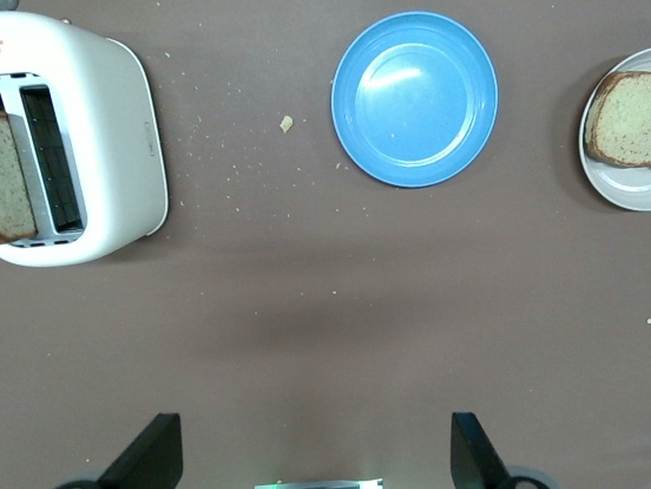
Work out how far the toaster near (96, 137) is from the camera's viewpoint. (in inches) About 16.5 inches.
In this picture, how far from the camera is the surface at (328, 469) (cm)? That's 68.5 centimetres.
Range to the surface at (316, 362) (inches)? Its depth is about 25.3 inches.
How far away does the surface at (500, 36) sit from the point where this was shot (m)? About 0.543 metres from the camera.
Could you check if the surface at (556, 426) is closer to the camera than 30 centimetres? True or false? False.
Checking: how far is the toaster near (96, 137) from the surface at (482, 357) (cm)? 54.9 centimetres or so.
